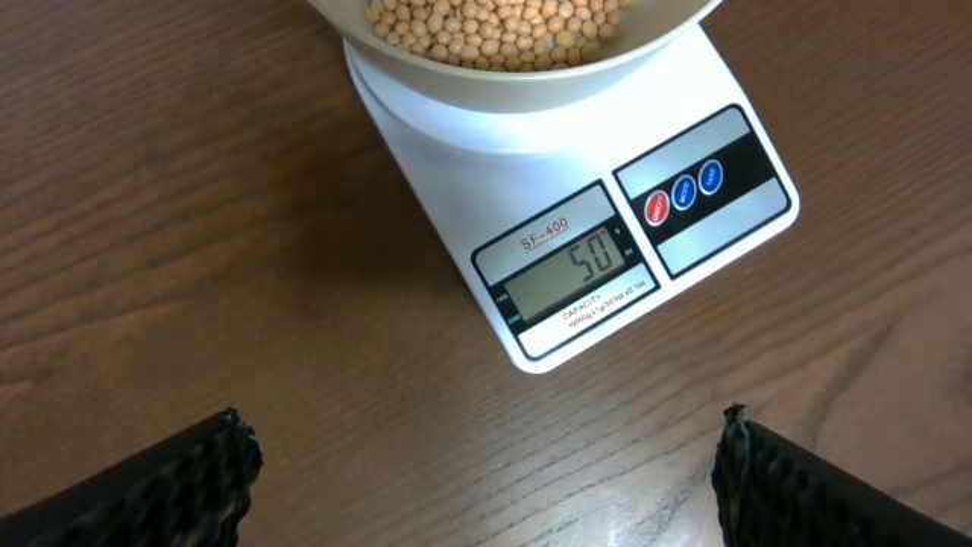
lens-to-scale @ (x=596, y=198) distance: 8.5 inches
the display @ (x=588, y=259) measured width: 0.8 inches
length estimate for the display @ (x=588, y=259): 2.0 inches
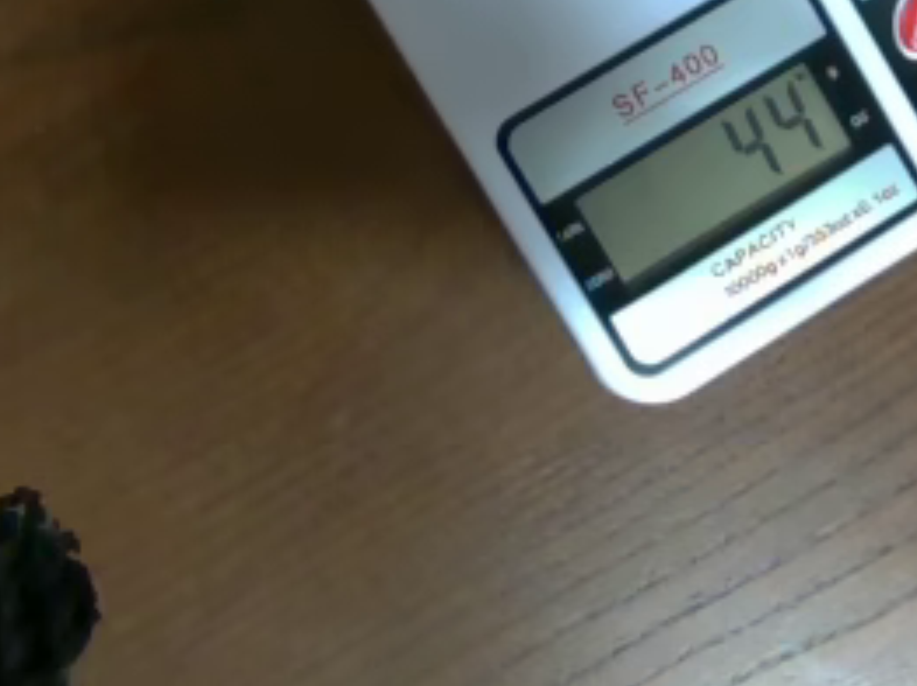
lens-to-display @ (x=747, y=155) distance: 8.5 inches
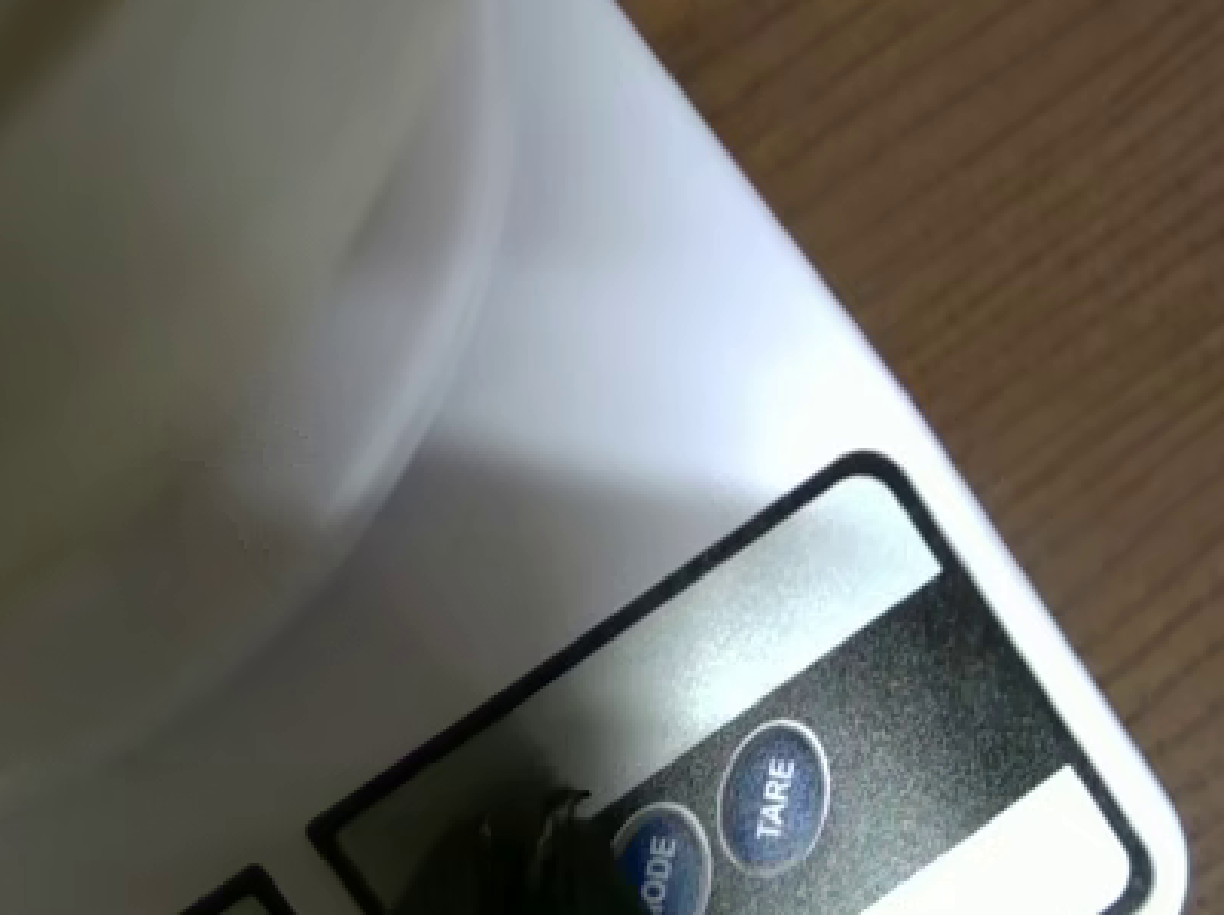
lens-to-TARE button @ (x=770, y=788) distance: 3.8 inches
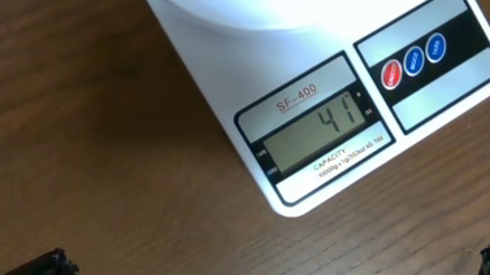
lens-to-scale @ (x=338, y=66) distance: 8.5 inches
